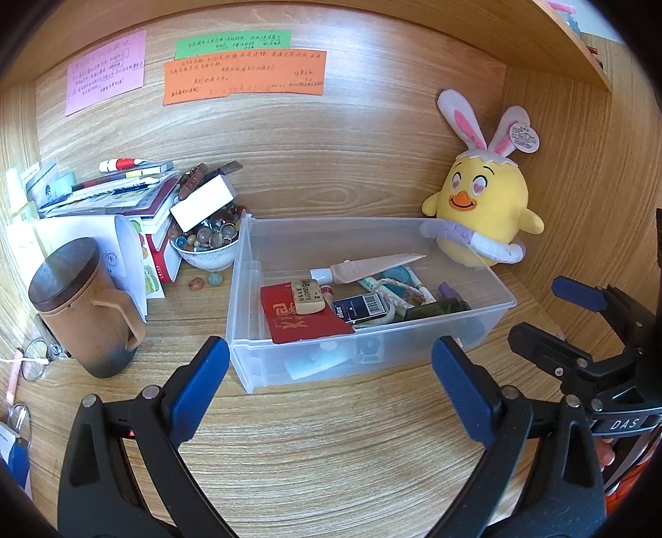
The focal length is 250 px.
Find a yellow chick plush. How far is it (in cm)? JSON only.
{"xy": [484, 207], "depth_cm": 28.4}
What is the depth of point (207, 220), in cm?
28.5
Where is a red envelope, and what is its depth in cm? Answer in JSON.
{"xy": [306, 321], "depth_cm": 18.3}
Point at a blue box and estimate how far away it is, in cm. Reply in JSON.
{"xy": [362, 308], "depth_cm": 23.4}
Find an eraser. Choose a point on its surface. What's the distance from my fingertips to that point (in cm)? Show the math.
Where the fingertips would meet: at (330, 334), depth ≈ 13.1 cm
Eraser: at (308, 296), depth ≈ 20.8 cm
Forward = object depth − fingertip depth = 20.8 − 13.1 = 7.7 cm
Right of the fingertips ≈ -1.8 cm
Down from the fingertips ≈ -1.1 cm
Distance = √(forward² + right² + down²) = √(7.7² + (-1.8)² + (-1.1)²) = 8.0 cm
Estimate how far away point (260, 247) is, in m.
0.286
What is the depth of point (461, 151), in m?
0.364
